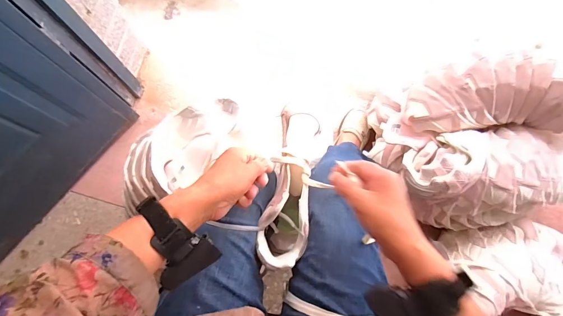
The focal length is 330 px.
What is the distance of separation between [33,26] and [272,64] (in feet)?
2.265

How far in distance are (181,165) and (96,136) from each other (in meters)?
0.396

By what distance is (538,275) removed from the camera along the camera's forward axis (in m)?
0.738

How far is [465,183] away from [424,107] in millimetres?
175

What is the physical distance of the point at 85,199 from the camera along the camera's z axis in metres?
0.945

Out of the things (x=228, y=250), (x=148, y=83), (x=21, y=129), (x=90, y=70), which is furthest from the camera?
(x=148, y=83)

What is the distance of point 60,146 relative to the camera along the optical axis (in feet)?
2.644

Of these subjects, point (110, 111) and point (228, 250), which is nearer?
point (228, 250)

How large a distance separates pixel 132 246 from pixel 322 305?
0.844ft

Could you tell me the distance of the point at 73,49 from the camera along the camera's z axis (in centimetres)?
72.9

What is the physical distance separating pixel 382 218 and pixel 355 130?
1.914 ft

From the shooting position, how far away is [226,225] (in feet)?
1.506

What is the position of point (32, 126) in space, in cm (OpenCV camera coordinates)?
(-53.9, -6.9, 71.2)

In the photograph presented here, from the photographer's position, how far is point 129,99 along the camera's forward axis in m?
0.981

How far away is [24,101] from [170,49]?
1.654 ft

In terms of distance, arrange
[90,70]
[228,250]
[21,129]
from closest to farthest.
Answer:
1. [228,250]
2. [21,129]
3. [90,70]

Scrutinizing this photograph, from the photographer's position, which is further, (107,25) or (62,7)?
(107,25)

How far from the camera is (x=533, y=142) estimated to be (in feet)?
2.265

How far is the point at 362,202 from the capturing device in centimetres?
34.9

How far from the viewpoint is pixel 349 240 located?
1.485 ft

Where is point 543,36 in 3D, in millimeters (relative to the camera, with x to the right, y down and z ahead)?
(974, -454, 1226)

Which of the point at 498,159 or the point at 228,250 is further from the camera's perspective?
the point at 498,159

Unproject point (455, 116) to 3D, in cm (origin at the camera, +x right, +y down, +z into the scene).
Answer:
(35.9, -8.5, 67.9)
